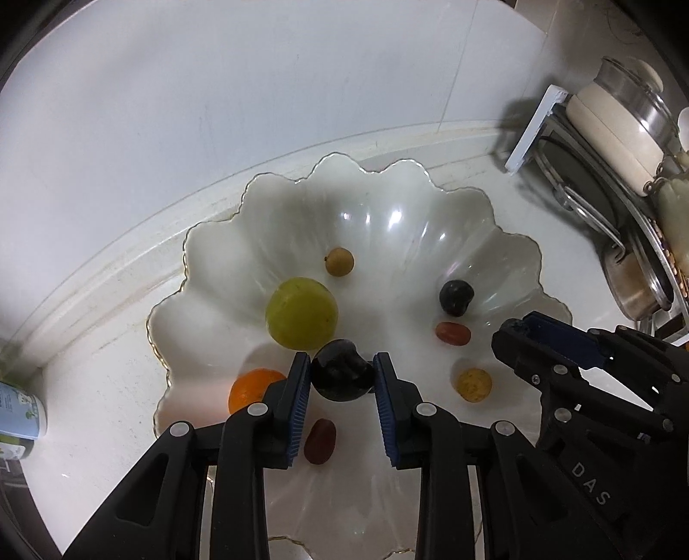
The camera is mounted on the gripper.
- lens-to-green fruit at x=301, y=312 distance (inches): 6.2
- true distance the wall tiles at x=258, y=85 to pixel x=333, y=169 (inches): 3.5
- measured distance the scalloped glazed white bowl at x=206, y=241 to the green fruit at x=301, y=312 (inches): 3.1
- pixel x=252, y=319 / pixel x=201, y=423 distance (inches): 3.3
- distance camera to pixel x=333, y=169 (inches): 7.5
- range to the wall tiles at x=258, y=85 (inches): 5.2
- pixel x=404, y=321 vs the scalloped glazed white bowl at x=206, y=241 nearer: scalloped glazed white bowl at x=206, y=241
